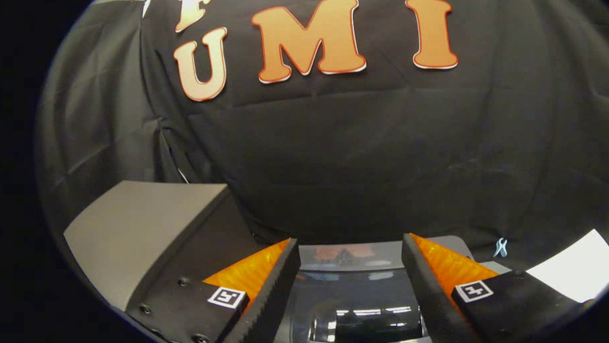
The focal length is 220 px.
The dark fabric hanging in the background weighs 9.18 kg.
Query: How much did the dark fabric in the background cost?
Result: I can't tell what the fabric cost from a photo.
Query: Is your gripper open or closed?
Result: My gripper is open, with a gap between its two fingers.
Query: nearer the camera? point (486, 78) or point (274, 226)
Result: point (486, 78)
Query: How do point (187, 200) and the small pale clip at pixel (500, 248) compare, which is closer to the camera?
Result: point (187, 200)
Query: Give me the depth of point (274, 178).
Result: ~98.1 centimeters
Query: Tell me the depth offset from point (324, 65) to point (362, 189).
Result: ~20.4 centimeters
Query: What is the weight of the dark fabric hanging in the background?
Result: The dark fabric weighs 9.18 kg.
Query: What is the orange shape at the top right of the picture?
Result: A letter I
